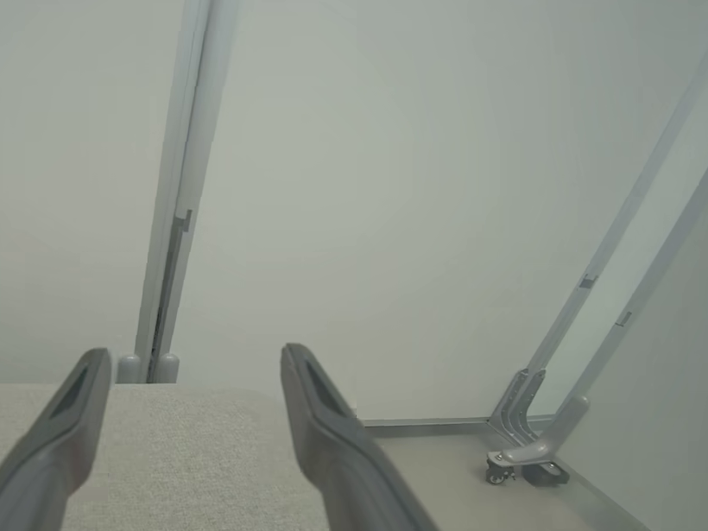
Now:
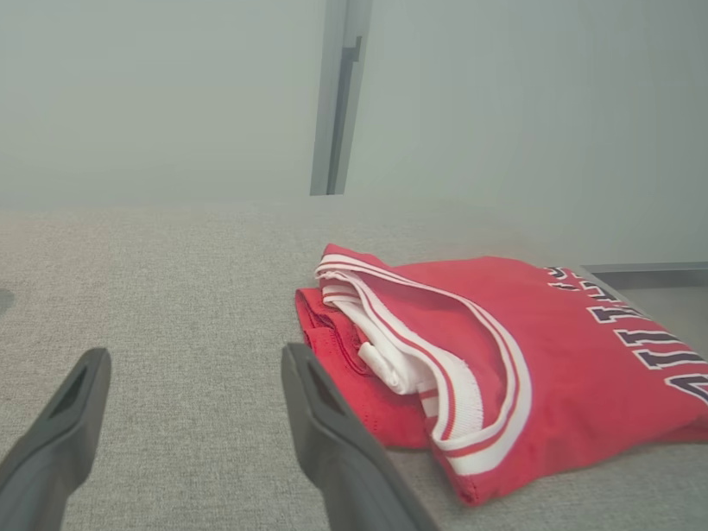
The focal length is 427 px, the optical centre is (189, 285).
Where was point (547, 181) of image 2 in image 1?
[350, 345]
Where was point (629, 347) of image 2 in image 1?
out of view
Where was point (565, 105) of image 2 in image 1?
[366, 284]
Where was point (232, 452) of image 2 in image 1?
out of view
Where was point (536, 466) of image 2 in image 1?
out of view
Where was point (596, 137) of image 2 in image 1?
[388, 312]
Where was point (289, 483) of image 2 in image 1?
out of view
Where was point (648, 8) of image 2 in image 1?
[432, 214]
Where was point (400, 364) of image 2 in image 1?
out of view
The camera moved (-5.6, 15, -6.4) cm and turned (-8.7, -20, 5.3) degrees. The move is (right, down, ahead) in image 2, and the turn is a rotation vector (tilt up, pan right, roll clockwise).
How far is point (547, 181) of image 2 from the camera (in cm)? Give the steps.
In image 1: (350, 345)
Lens distortion: too large to triangulate
Depth: about 77.5 cm
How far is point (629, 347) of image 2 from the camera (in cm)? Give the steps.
In image 1: out of view, so can't triangulate
Depth: about 22.9 cm
